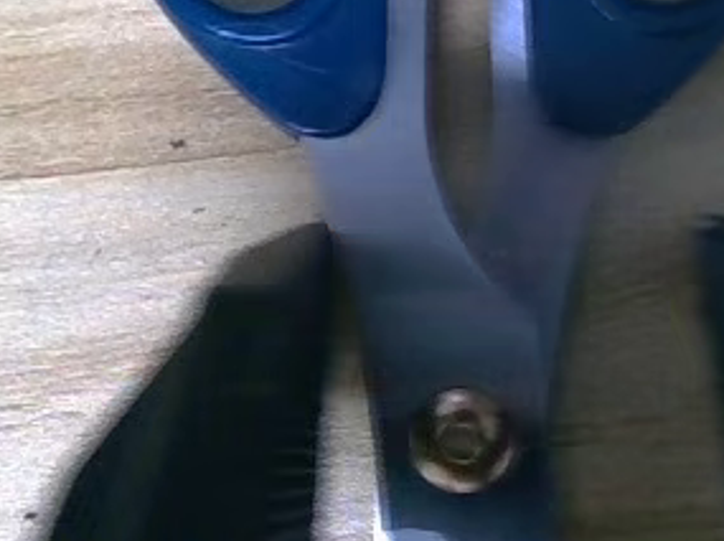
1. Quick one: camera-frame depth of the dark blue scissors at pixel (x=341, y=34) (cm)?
10 cm
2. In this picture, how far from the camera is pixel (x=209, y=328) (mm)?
87 mm
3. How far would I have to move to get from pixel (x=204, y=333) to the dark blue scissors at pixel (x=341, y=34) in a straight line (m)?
0.03 m
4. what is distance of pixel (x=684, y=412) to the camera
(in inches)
4 in
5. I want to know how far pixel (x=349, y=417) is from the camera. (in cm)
11 cm
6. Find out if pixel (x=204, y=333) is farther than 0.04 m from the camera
Yes
